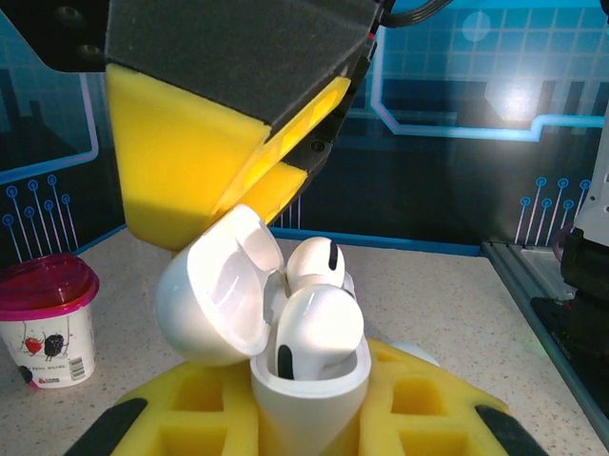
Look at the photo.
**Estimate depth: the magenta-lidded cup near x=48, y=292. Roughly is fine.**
roughly 32 cm

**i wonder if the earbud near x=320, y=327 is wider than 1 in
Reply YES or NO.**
NO

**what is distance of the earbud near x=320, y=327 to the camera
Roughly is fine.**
roughly 6 cm

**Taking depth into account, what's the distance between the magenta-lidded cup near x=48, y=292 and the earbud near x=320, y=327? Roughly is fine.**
roughly 35 cm

